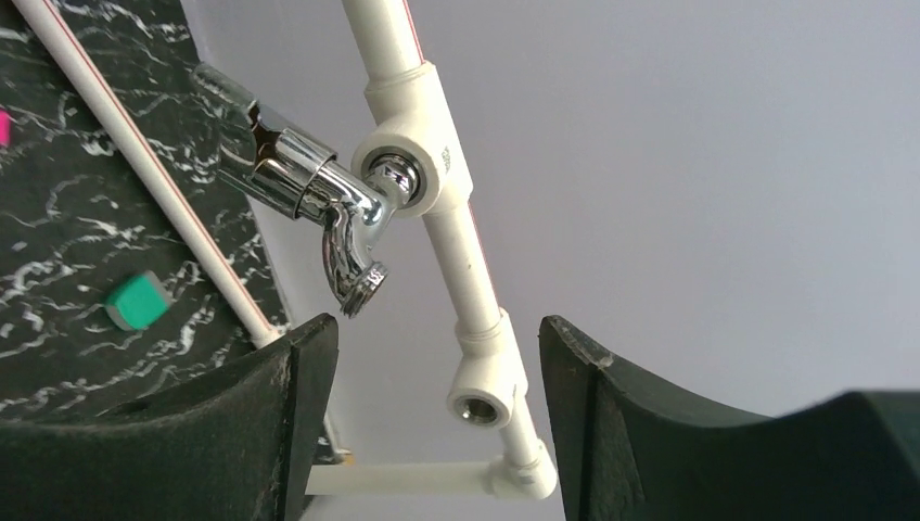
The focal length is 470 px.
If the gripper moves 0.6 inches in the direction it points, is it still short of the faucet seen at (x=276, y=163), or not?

yes

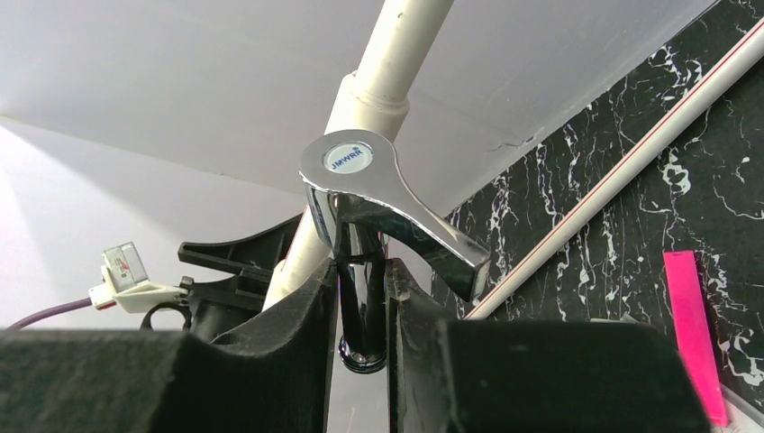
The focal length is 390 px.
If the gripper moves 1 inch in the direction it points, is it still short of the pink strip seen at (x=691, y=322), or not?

yes

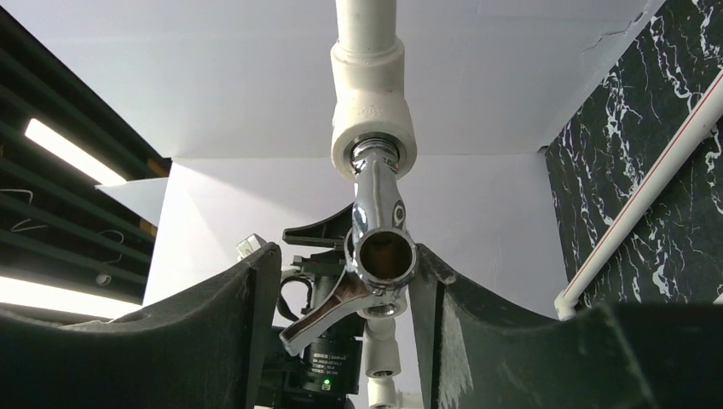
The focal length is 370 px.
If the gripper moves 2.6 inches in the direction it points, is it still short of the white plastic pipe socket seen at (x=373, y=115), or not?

no

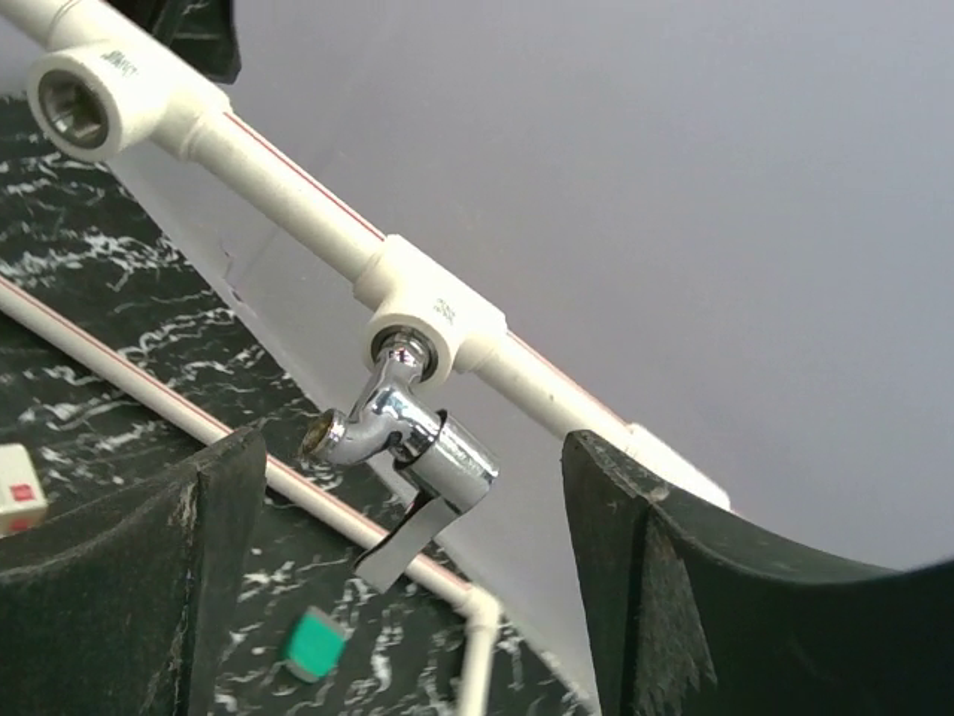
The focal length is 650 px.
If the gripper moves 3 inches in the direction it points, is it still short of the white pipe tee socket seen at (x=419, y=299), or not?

yes

